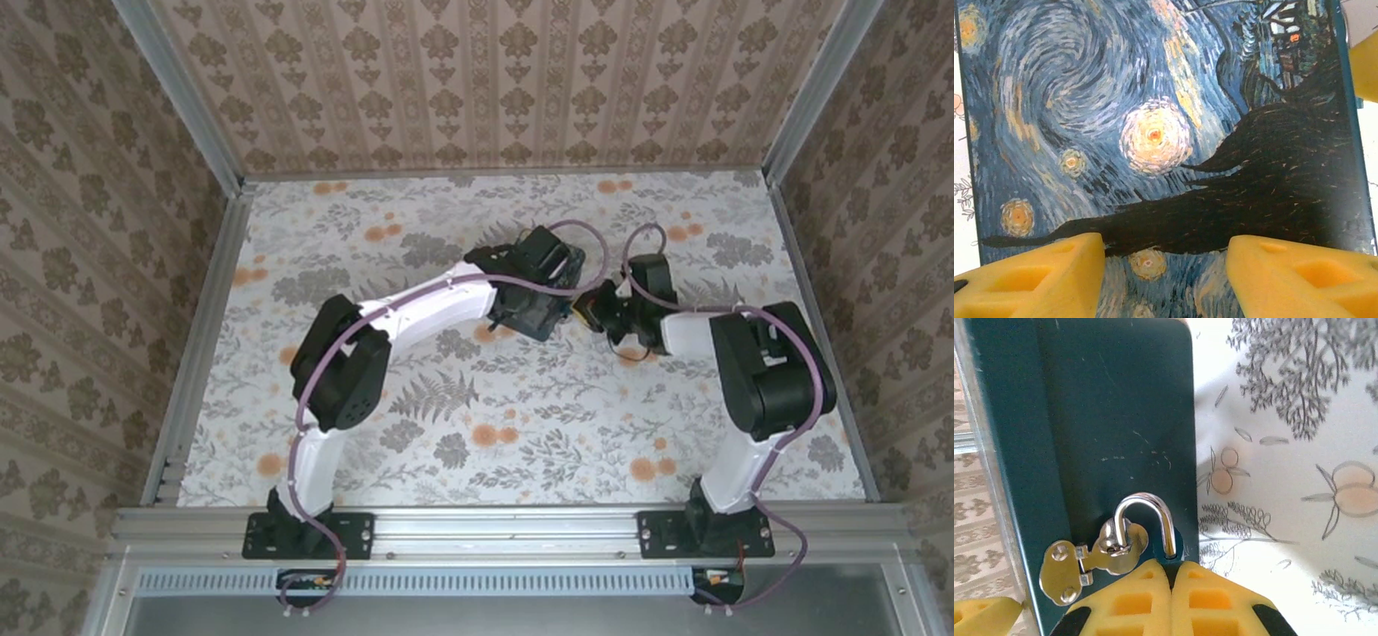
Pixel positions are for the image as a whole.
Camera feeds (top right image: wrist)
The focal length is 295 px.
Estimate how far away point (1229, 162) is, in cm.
8.9
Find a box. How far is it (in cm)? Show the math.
Position in the image: (1156, 107)
Edges: (970, 149), (1355, 111)
Apparent span = sqrt((1355 - 970)**2 + (149 - 111)**2) = 387 px
Physical span ~ 12.6 cm
Depth = focal length * physical span / apparent span = 295 * 12.6 / 387 = 9.6 cm
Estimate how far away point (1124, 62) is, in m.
0.095
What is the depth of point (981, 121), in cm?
10.2
